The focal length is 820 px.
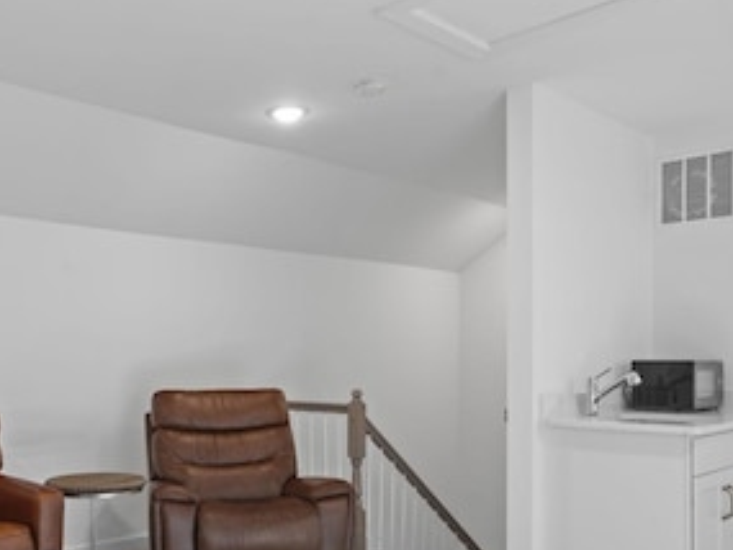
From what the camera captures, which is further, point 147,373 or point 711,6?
point 147,373

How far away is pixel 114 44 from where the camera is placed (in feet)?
10.7

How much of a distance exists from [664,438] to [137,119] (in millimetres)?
2894

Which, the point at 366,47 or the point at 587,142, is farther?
the point at 587,142

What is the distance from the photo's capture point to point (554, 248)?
13.7 ft

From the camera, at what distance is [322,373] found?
6.22 m

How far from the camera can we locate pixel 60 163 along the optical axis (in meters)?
4.19

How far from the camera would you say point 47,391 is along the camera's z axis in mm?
4443

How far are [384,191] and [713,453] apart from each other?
2.81 meters

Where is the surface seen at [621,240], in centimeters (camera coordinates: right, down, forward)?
(131, -17, 478)

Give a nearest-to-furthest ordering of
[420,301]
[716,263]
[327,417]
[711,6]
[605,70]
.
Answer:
[711,6]
[605,70]
[716,263]
[327,417]
[420,301]

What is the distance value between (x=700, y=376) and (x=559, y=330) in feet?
2.61

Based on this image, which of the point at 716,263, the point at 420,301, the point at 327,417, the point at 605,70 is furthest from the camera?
the point at 420,301

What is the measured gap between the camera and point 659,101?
4.48 metres

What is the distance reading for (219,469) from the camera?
4.10m

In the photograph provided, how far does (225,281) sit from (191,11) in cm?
271

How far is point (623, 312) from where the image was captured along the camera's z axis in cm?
476

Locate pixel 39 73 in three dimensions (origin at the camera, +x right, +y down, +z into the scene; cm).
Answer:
(-145, -90, 350)

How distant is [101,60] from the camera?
11.2 feet

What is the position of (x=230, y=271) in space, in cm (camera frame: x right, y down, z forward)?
(-95, -2, 557)

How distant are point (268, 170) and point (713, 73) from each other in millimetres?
2344

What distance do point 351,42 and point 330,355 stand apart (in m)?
3.25
